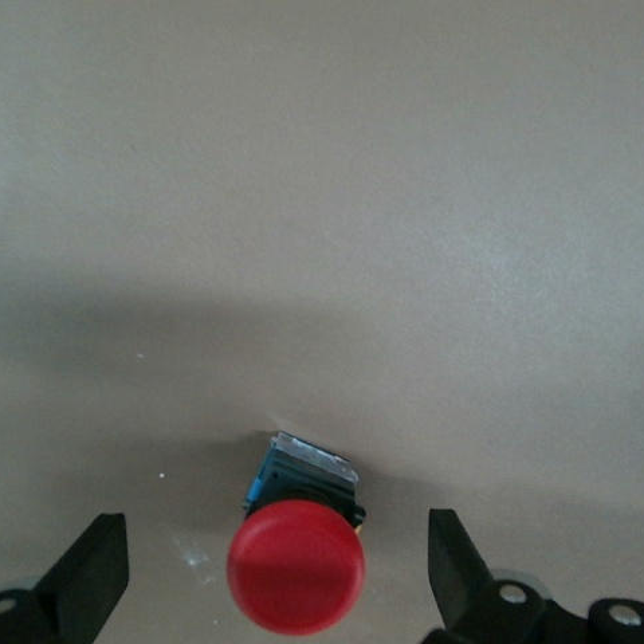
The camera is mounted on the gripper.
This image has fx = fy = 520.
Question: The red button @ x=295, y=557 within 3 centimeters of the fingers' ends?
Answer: yes

